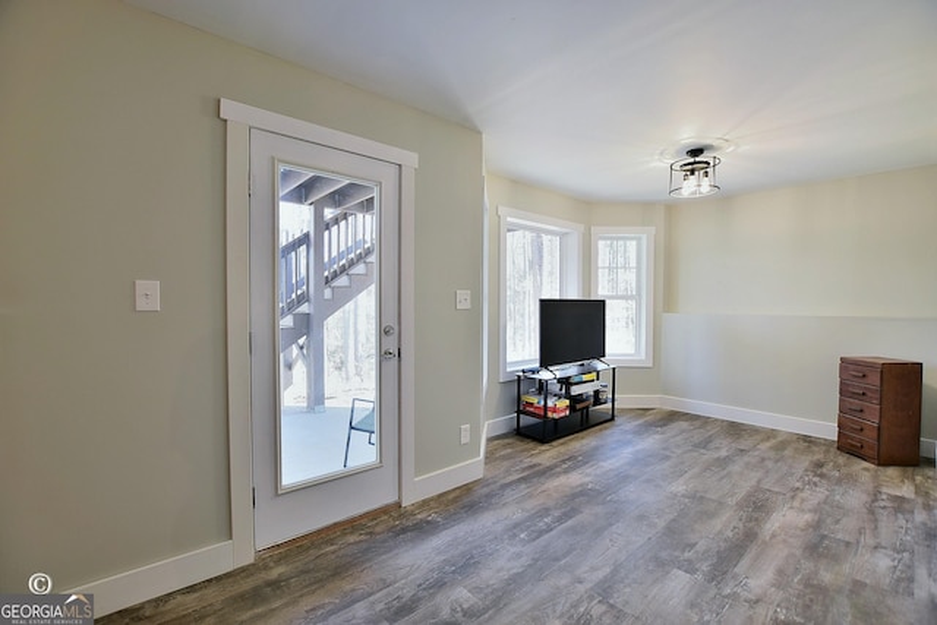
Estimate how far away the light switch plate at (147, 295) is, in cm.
170.6
